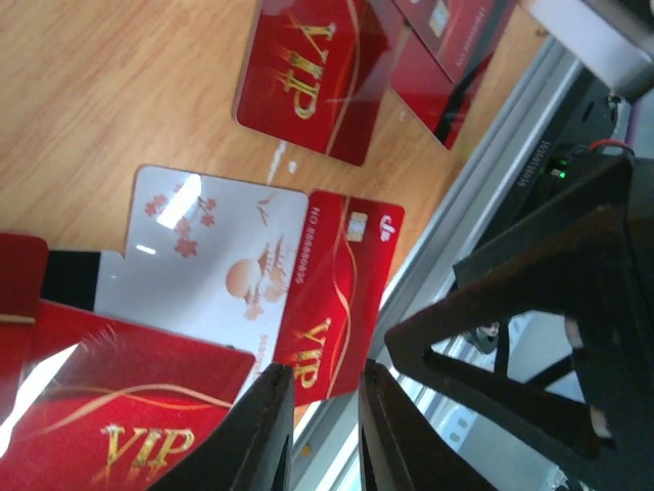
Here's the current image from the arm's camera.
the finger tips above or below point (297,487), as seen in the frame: Above
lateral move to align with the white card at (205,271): 3 cm to the left
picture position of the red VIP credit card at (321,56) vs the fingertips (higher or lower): Higher
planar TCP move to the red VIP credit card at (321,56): 0 cm to the left and 7 cm up
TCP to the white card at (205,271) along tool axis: 3 cm
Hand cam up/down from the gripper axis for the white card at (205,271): Up
